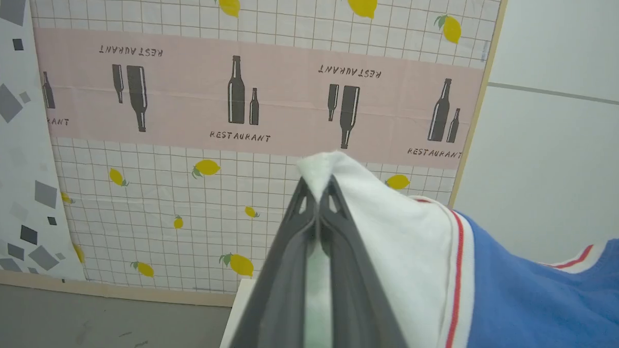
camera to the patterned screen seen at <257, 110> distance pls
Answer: 696 millimeters
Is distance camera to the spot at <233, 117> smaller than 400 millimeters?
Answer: nope
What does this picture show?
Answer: A dark gripper holds up a white and blue cloth with red stripes in front of a backdrop printed with lemons, bottles and the word RESTAURANT.
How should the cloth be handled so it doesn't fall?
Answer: Keep the fabric pinched firmly and move slowly.
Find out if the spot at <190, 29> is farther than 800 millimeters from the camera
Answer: nope
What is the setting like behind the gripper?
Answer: Behind the gripper is a patterned backdrop with a grid, lemons and a pink band, next to a plain pale wall.
